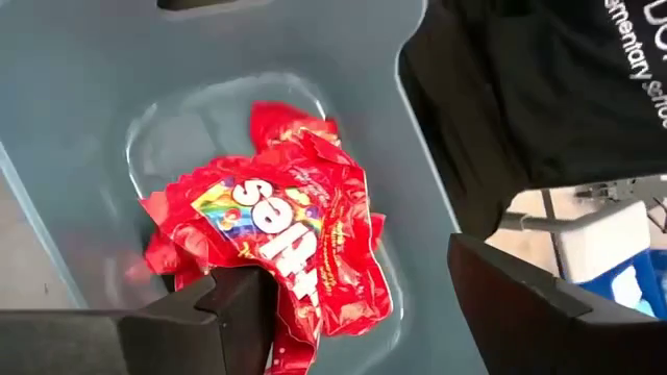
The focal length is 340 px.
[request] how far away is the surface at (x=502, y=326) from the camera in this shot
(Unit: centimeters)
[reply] Approximately 7.6 centimeters.
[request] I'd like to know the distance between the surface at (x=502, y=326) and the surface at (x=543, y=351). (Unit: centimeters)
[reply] 1.2 centimeters
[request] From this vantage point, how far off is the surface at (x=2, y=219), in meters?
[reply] It's about 0.179 meters away.
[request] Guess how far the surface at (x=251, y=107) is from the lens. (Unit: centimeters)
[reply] 24.9 centimeters.
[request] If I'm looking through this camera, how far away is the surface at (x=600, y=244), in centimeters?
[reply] Close to 53.5 centimeters.
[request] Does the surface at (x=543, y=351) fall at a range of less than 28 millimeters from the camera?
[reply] No.
